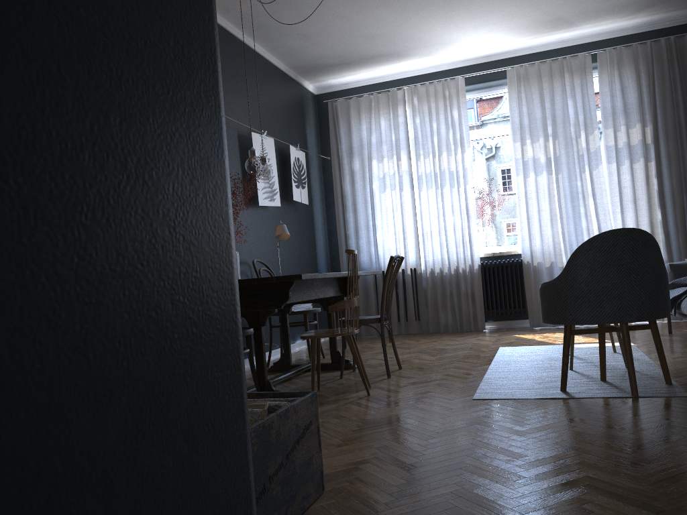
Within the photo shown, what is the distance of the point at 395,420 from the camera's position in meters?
2.79

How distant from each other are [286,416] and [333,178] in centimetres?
547

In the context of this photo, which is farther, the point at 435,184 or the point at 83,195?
the point at 435,184

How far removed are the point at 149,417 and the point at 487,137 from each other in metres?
6.33

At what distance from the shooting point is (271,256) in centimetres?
567

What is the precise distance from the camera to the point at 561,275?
9.85 ft

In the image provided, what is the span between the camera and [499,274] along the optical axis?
6.55m

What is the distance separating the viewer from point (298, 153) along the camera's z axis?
625cm

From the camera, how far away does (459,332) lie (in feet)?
21.1

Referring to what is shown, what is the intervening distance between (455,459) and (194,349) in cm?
132

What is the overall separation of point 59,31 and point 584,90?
20.0 feet

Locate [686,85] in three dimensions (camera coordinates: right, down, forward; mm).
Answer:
(3359, -1777, 5823)

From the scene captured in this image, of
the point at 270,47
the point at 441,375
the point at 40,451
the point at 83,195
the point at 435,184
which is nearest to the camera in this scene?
the point at 40,451

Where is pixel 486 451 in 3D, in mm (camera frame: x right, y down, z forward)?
(528, 681, 2192)

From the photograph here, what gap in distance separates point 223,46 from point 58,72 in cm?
458

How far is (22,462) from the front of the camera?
2.50ft

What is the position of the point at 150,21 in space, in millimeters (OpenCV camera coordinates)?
(-359, -458, 1107)

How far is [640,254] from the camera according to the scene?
2.84 metres

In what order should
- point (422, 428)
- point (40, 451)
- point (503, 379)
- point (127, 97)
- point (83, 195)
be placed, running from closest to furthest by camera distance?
point (40, 451) → point (83, 195) → point (127, 97) → point (422, 428) → point (503, 379)

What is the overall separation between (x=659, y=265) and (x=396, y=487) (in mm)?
1849

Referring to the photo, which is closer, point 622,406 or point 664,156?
point 622,406

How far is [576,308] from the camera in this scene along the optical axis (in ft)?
9.67

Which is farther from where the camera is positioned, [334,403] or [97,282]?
[334,403]
